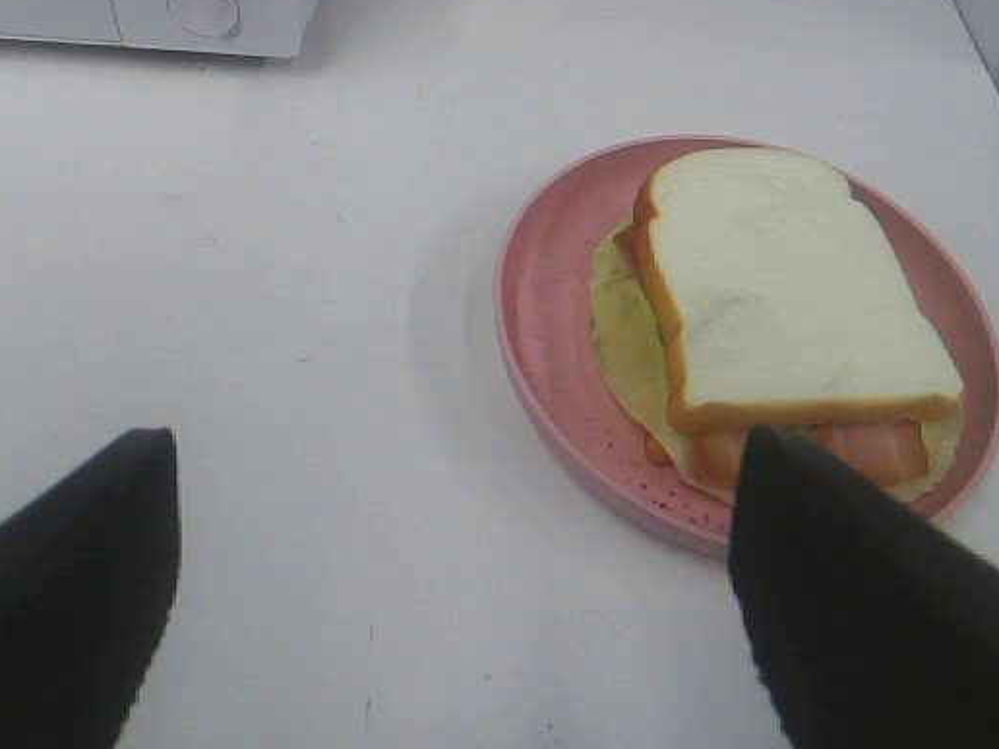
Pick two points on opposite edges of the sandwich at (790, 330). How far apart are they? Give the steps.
Physical span ≈ 12.7 cm
Edges: (632, 415), (902, 270)
Span in pixels = √((902 - 632)² + (415 - 270)²) = 306 px
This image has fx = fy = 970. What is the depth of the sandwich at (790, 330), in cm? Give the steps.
Depth = focal length · physical span / span in pixels = 970 · 12.7 / 306 = 40.3 cm
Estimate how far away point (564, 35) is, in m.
0.56
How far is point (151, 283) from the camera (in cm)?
43.8
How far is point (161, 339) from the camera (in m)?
0.42
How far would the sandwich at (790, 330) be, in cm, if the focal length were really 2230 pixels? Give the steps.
Depth = focal length · physical span / span in pixels = 2230 · 12.7 / 306 = 92.6 cm
